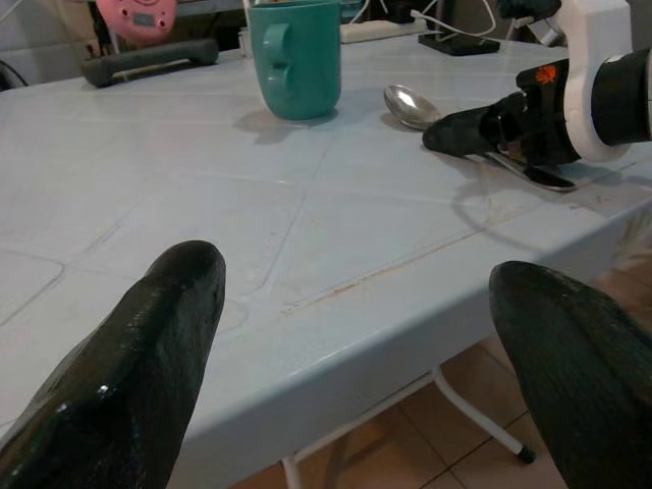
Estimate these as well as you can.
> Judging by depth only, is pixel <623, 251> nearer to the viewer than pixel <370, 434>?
Yes
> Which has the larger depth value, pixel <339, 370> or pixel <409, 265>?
pixel <409, 265>
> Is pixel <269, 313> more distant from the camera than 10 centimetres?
Yes
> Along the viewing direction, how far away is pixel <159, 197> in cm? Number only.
27
